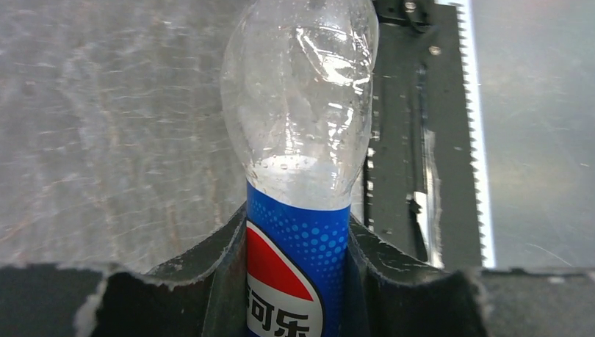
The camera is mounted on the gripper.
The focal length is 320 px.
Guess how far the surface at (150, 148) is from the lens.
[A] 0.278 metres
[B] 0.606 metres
[A] 0.278 metres
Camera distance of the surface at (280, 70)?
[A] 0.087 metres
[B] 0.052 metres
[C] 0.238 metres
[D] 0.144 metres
[A] 0.087 metres
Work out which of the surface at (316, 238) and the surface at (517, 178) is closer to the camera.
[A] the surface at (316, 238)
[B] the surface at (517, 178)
[A] the surface at (316, 238)
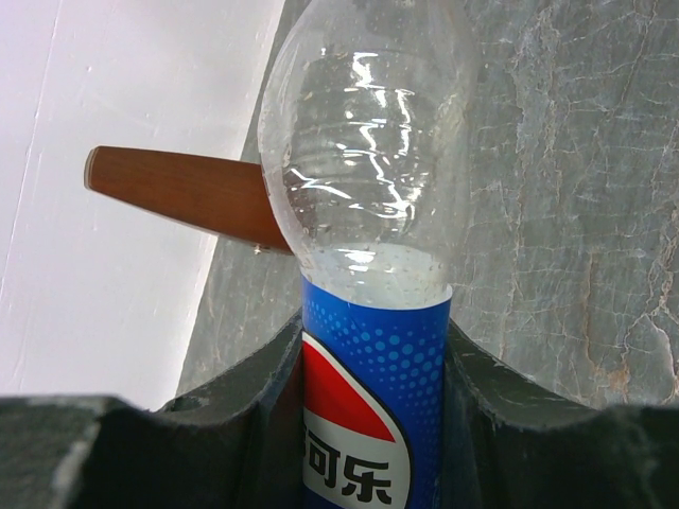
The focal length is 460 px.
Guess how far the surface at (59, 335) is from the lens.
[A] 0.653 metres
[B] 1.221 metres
[A] 0.653 metres
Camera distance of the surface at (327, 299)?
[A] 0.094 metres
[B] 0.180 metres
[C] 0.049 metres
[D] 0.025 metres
[A] 0.094 metres
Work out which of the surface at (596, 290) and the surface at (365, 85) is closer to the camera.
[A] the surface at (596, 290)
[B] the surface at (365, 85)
[B] the surface at (365, 85)
